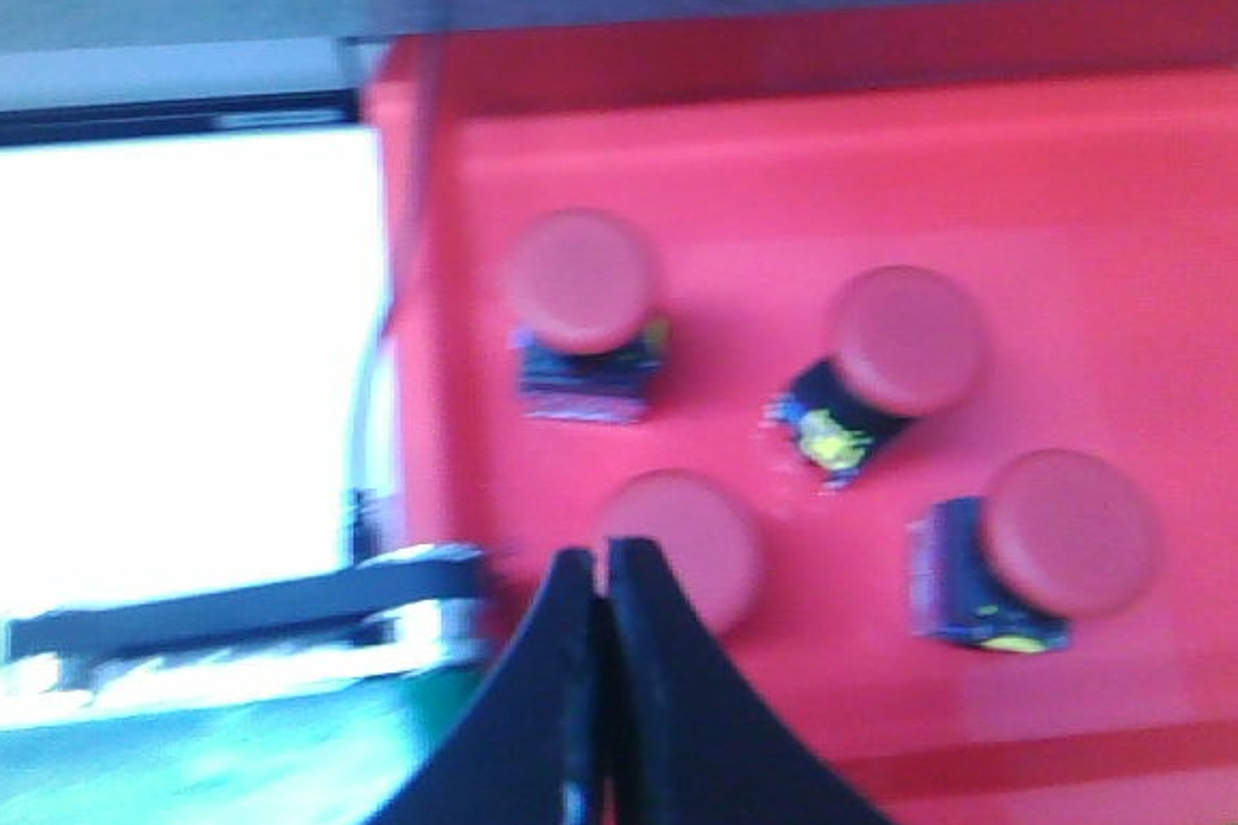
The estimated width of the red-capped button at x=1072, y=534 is 3.7 cm.
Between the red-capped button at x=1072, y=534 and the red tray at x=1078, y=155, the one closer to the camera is the red-capped button.
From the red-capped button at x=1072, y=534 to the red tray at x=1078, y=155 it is 17.5 cm.
